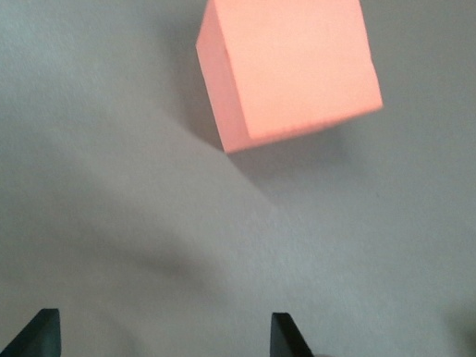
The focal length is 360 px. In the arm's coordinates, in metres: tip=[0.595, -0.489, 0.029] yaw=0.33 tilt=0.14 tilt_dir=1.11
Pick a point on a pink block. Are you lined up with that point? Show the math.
Pink block: pixel (289, 72)
Going straight down, the gripper lands at: (164, 307)
Offset right in the picture ~ 0.050 m
Offset up in the picture ~ 0.110 m
Picture right, in the arm's axes = (cos(yaw), sin(yaw)) = (cos(0.33), sin(0.33)) = (0.946, 0.324)
Picture up, in the arm's axes = (-sin(yaw), cos(yaw)) = (-0.324, 0.946)
Move = offset right * picture right + offset up * picture up = 0.050 * (0.946, 0.324) + 0.110 * (-0.324, 0.946) = (0.012, 0.120) m
Target = tip + move = (0.595, -0.489) + (0.012, 0.120) = (0.607, -0.369) m
Distance to move = sqrt(0.012**2 + 0.120**2) = 0.121 m
Lined up (within 0.02 m)? 0.121 >= 0.02, so no
